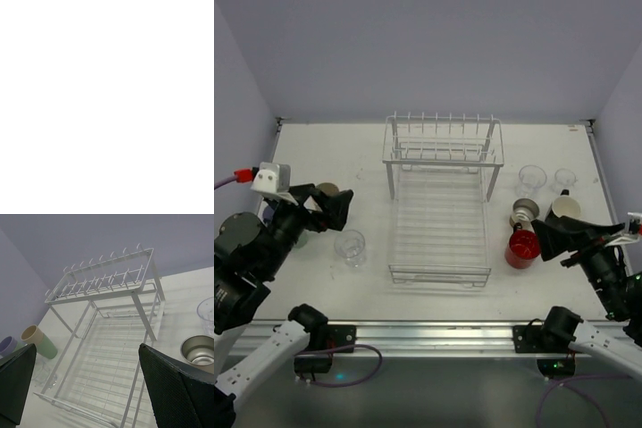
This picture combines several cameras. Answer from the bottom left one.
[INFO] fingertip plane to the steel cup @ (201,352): 13.3 cm.
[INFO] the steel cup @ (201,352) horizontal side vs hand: Right.
